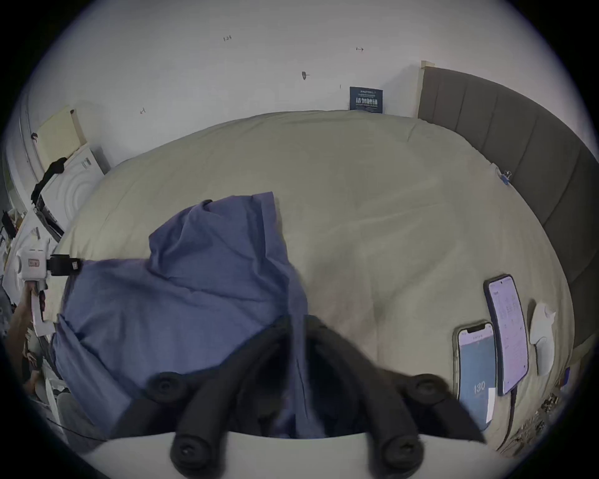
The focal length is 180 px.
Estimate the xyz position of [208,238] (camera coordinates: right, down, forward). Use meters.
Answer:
(-0.108, -0.002, 0.192)

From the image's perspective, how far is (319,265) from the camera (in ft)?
0.617

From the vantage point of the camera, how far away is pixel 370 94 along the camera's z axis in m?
0.652

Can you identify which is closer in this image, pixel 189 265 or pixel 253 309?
pixel 253 309

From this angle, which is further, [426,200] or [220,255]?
[426,200]

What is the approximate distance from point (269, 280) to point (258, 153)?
0.316 metres

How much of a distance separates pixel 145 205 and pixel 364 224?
44.7cm

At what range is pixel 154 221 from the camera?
26.0 cm

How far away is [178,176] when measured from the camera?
357 mm

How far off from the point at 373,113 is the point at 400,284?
2.615ft

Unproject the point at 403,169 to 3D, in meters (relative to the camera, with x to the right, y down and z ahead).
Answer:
(0.199, -0.135, 0.284)

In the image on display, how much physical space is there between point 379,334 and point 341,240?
0.112 m

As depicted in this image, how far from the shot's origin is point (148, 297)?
0.160 meters

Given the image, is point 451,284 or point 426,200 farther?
point 426,200

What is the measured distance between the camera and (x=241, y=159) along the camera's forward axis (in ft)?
1.191

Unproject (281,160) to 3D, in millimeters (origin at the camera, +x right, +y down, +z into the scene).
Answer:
(-37, -161, 336)

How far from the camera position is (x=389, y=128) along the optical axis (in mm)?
446

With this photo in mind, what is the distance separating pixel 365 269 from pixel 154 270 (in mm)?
262

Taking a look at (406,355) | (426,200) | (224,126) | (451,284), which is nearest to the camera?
(406,355)

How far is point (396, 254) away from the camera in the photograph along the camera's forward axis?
18.6 centimetres

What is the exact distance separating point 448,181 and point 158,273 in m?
0.499

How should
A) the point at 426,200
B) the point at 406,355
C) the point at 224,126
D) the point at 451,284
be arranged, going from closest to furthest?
the point at 406,355 → the point at 451,284 → the point at 426,200 → the point at 224,126

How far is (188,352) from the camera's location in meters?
0.132
